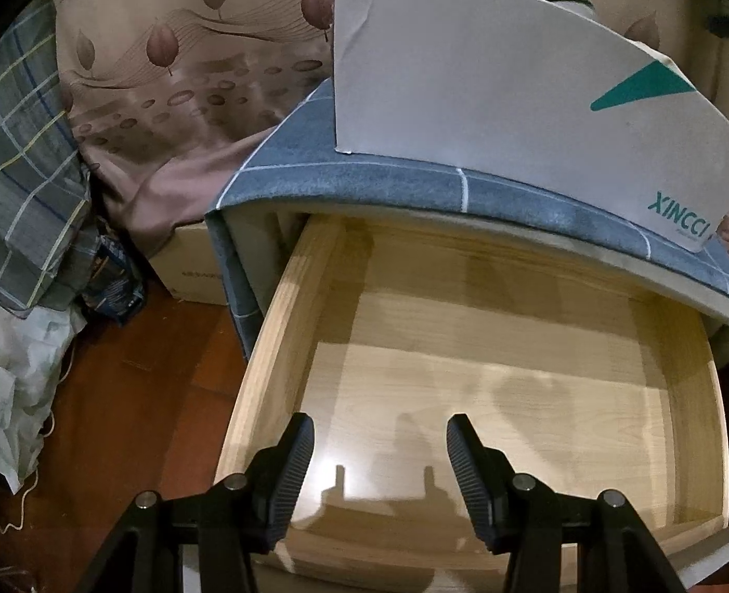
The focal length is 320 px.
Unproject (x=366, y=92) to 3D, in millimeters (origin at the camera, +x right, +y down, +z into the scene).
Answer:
(0, -111, 147)

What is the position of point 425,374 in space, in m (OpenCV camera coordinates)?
(0.049, 0.062, 0.248)

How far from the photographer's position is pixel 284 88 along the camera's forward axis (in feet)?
1.410

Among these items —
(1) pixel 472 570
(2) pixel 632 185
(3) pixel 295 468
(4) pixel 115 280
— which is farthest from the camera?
(4) pixel 115 280

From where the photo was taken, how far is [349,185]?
15.1 centimetres

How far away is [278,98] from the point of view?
0.447 m

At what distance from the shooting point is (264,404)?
16.6 cm

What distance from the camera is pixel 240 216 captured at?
17.7 centimetres

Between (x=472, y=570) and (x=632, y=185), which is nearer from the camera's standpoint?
(x=472, y=570)

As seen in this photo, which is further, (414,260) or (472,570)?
(414,260)

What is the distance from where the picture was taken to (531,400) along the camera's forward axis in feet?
0.767

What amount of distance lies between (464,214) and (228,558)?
0.160 metres

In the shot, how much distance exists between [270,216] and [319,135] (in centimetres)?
6.4

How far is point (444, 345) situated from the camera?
0.263 meters

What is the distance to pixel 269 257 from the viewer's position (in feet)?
0.716

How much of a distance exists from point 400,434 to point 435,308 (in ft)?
0.389

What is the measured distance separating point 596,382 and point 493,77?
0.275m
